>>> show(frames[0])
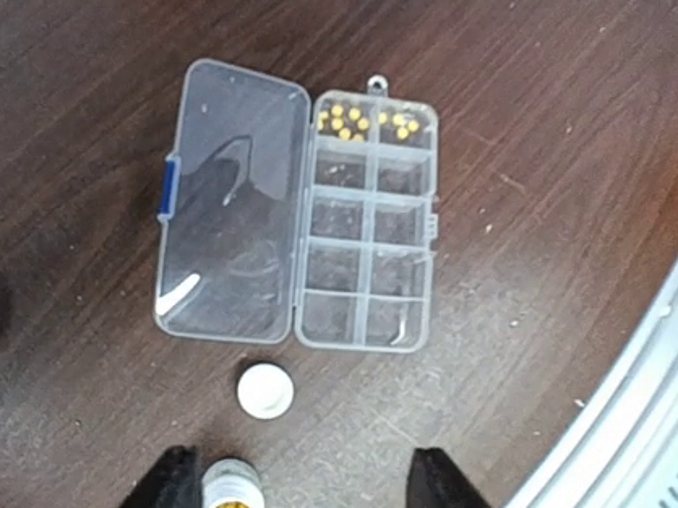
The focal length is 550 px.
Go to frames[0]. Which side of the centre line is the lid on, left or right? left
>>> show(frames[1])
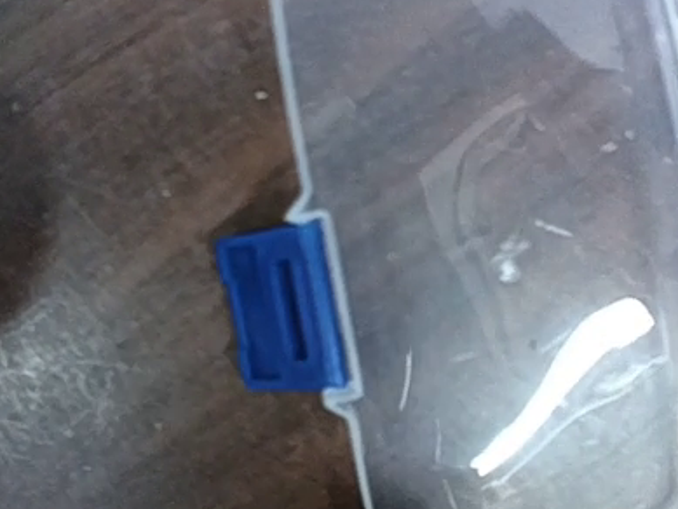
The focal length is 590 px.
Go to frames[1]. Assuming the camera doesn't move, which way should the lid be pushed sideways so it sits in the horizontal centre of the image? left
